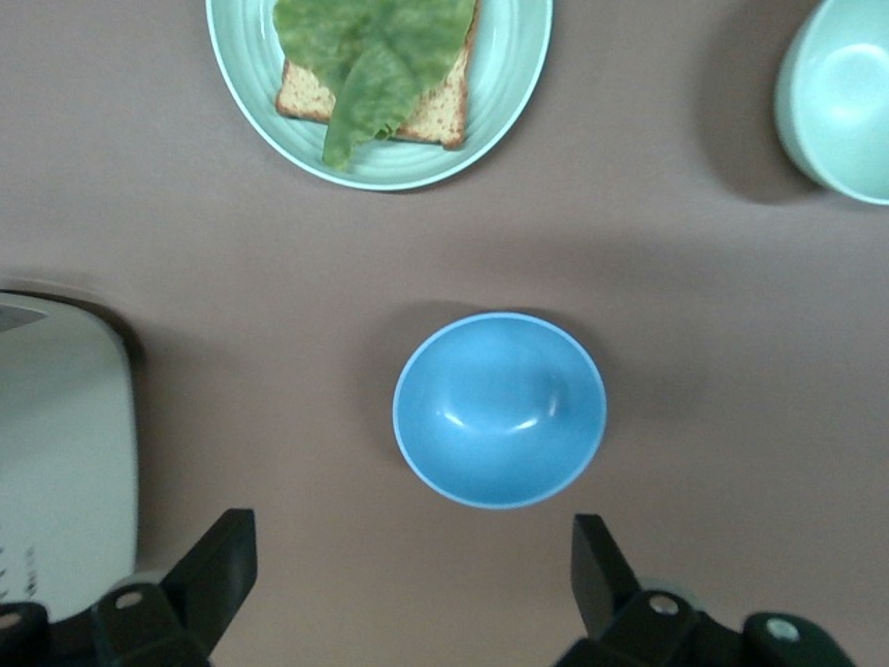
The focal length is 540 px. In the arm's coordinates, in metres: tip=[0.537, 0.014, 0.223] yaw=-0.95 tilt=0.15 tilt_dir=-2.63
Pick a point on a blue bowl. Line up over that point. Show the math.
Blue bowl: pixel (497, 406)
Going straight down, the gripper lands at: (438, 359)
Gap right in the image ≈ 0.043 m
Gap up in the image ≈ -0.042 m
Image right, in the arm's axes = (cos(yaw), sin(yaw)) = (cos(-0.95), sin(-0.95)) = (0.582, -0.813)
Image up, in the arm's axes = (-sin(yaw), cos(yaw)) = (0.813, 0.582)
Move = gap right × image right + gap up × image up = 0.043 × (0.582, -0.813) + (-0.042) × (0.813, 0.582) = (-0.009, -0.059) m
Goal = tip + move = (0.537, 0.014) + (-0.009, -0.059) = (0.528, -0.045) m
Distance to move = √((-0.009)² + (-0.059)²) = 0.060 m
Already lined up (within 0.02 m)? 0.060 ≥ 0.02, so no
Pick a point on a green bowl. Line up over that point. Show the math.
Green bowl: pixel (831, 96)
Going straight down, the gripper lands at: (438, 359)
Gap right in the image ≈ 0.247 m
Gap up in the image ≈ 0.164 m
Image right, in the arm's axes = (cos(yaw), sin(yaw)) = (cos(-0.95), sin(-0.95)) = (0.582, -0.813)
Image up, in the arm's axes = (-sin(yaw), cos(yaw)) = (0.813, 0.582)
Move = gap right × image right + gap up × image up = 0.247 × (0.582, -0.813) + 0.164 × (0.813, 0.582) = (0.277, -0.105) m
Goal = tip + move = (0.537, 0.014) + (0.277, -0.105) = (0.814, -0.091) m
Distance to move = √(0.277² + (-0.105)²) = 0.296 m
Already lined up (within 0.02 m)? 0.296 ≥ 0.02, so no
